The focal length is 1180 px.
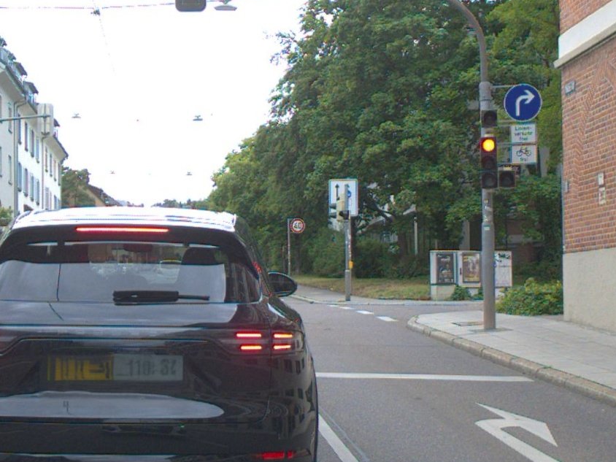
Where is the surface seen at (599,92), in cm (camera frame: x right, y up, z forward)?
(454, 207, 1890)

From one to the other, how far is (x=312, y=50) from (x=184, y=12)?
27.4 meters

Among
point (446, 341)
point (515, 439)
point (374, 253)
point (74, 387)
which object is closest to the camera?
point (74, 387)

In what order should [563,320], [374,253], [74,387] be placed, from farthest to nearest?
1. [374,253]
2. [563,320]
3. [74,387]

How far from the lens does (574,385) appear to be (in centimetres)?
1322

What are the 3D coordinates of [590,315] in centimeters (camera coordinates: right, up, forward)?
(450, -129, 1929)

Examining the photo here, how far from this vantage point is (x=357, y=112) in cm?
4411

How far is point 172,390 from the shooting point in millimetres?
5227

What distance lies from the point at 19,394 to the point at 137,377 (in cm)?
56

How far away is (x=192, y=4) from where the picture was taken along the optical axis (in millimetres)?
19230

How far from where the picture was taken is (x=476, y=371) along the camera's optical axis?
1474 cm

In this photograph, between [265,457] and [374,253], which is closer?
[265,457]

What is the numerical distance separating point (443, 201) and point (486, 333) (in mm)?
23083

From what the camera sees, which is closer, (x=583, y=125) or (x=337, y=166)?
(x=583, y=125)

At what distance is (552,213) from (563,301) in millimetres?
24236

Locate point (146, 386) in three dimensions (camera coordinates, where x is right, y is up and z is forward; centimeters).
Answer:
(-72, -66, 520)

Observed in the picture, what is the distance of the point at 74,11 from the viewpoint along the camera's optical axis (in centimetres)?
2757

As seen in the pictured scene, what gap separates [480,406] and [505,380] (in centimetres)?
257

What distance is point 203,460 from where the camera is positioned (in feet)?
17.1

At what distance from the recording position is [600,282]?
1884 cm

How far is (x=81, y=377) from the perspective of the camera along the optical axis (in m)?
5.24

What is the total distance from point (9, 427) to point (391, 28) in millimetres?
37265
